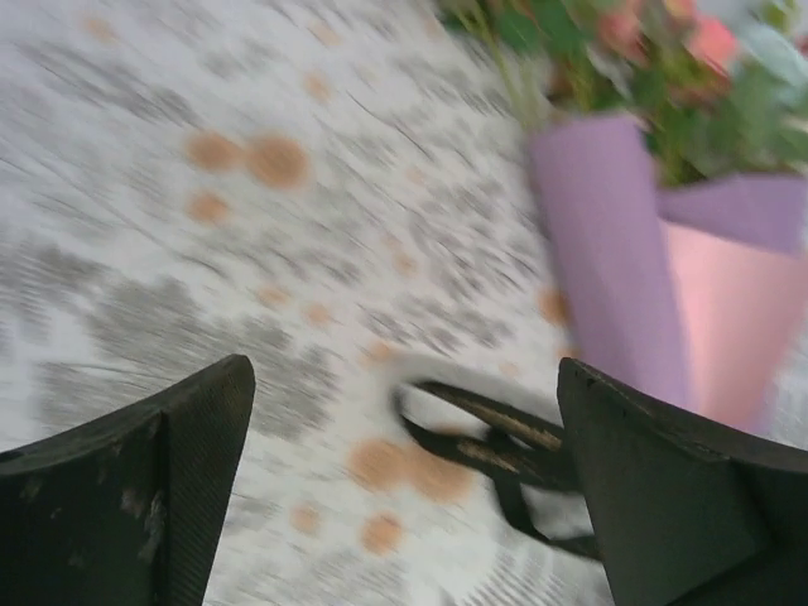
1. How far from the tips of my gripper is the paper located at (x=606, y=265)? Use cm.
22.5 centimeters
2. How far does the hand need to go straight ahead to be even with the ribbon located at (x=505, y=441)? Use cm.
5.1 centimeters
3. how much to nudge the hand left or right for the ribbon located at (x=505, y=441)
Use cm.
6.4 centimeters to the right
